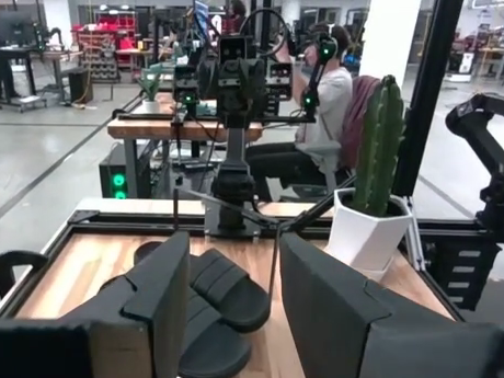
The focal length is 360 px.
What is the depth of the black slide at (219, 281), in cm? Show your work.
True span ≈ 14.4 cm
Edge pixels: (194, 256), (262, 324)
Span in the image = √((262 - 194)² + (324 - 256)²) = 96 px
Distance = focal length × true span / span in the image = 360 × 14.4 / 96 = 54.0 cm
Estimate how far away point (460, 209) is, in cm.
284.1
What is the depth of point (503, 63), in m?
5.20
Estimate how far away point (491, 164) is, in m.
0.82
